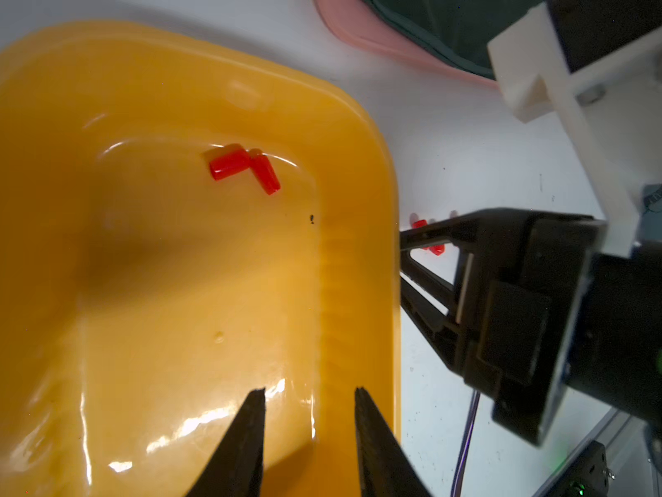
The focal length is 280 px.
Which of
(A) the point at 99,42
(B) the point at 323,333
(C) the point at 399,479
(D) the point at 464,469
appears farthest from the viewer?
(D) the point at 464,469

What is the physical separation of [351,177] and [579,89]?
10.0 centimetres

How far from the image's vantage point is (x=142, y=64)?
99 mm

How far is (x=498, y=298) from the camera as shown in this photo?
100 mm

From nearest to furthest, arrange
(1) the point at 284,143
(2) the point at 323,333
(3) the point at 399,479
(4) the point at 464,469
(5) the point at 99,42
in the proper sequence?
(3) the point at 399,479, (5) the point at 99,42, (1) the point at 284,143, (2) the point at 323,333, (4) the point at 464,469

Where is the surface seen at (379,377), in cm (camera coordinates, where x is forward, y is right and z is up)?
(15.7, 2.6, -6.6)

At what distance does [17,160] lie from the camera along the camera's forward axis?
0.288 ft

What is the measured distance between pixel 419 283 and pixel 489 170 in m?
0.213

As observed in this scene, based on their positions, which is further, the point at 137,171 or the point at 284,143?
the point at 284,143

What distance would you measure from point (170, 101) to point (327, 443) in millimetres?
209

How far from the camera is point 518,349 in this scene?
96 millimetres

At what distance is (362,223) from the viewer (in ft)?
0.533

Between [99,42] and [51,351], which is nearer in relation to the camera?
[99,42]

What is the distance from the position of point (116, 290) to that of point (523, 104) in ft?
0.623

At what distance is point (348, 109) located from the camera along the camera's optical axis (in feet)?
0.440

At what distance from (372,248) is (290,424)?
0.123m

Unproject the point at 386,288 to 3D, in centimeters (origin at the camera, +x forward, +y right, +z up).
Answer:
(15.0, 2.9, -1.9)

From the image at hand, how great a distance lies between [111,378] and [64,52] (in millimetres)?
135

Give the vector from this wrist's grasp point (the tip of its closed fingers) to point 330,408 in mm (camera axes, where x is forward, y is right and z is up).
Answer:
(91, 6, -51)

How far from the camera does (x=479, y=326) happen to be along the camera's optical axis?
0.108 meters

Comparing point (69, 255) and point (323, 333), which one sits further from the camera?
point (323, 333)

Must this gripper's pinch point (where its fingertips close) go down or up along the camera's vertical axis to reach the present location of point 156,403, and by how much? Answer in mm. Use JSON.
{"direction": "down", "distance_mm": 29}

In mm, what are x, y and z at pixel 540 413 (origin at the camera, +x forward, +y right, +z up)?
(94, 66, -49)

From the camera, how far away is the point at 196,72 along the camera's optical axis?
0.108m

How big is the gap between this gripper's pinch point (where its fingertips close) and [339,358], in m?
0.087

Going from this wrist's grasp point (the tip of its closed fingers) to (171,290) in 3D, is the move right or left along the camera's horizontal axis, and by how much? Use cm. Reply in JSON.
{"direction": "left", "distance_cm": 8.1}

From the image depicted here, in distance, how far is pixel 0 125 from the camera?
7.7 cm
